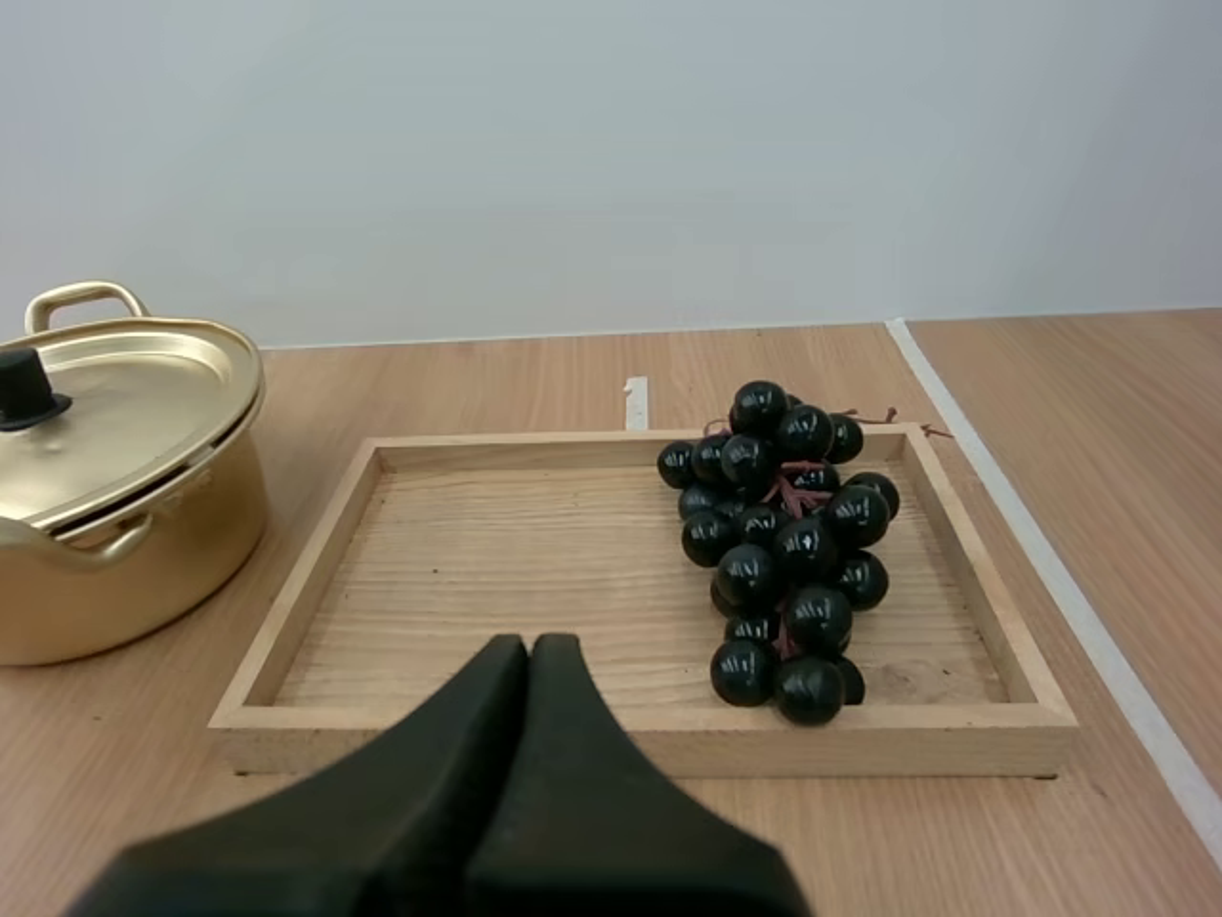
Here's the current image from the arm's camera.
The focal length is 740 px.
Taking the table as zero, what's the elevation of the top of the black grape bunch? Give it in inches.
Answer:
2.6
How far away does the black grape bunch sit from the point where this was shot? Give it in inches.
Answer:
10.9
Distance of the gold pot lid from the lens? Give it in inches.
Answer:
11.2
